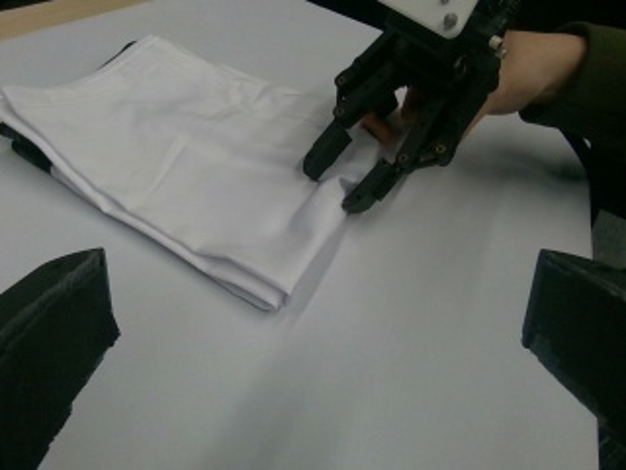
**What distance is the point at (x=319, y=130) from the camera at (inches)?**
roughly 13.7in

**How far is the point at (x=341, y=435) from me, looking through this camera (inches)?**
roughly 7.4in

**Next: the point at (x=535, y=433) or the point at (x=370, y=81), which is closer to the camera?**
the point at (x=535, y=433)

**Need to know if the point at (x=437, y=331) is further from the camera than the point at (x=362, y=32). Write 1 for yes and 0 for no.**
0

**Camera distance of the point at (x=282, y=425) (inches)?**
roughly 7.3in

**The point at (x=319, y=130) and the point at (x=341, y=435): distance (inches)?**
roughly 9.3in

